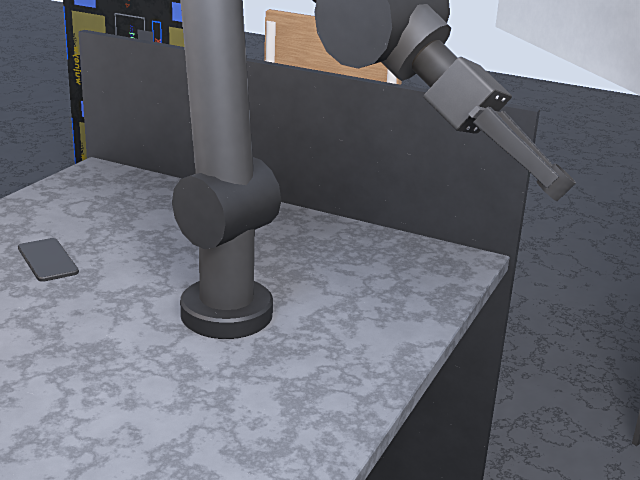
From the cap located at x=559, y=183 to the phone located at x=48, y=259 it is 0.92 meters.
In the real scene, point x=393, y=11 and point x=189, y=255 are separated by 0.75 meters, point to point.
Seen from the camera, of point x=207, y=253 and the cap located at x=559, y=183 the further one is point x=207, y=253.
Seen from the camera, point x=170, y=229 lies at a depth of 1.71 meters.
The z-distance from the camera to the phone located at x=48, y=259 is 1.56 meters.
